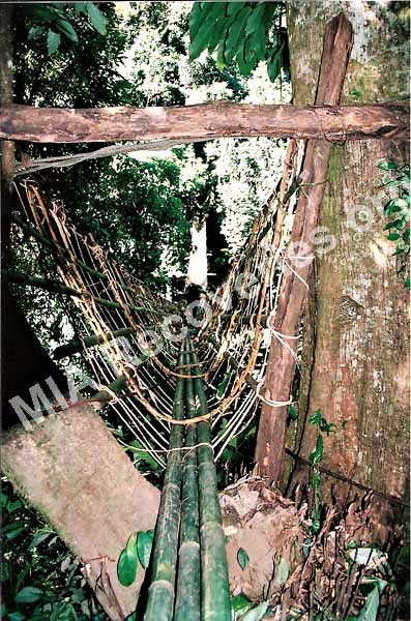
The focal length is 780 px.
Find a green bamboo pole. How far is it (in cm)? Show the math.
Location: (167, 522)
Edge pixels: (158, 619), (183, 346)
Size in the image = √((183 − 158)² + (619 − 346)²) = 274 px
True size ≈ 110.0 cm
Depth = focal length × true size / size in the image = 780 × 110.0 / 274 = 313.1 cm
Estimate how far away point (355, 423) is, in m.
3.959
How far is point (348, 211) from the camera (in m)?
3.894
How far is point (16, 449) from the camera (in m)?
3.557
